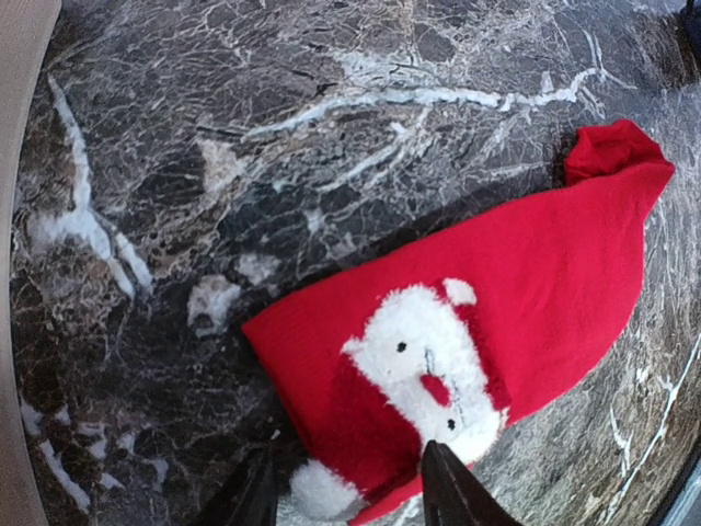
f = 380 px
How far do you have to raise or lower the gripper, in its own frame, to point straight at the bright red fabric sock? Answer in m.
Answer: You need 0.02 m up.
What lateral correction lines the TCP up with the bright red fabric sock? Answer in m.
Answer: Maybe 0.03 m to the right.
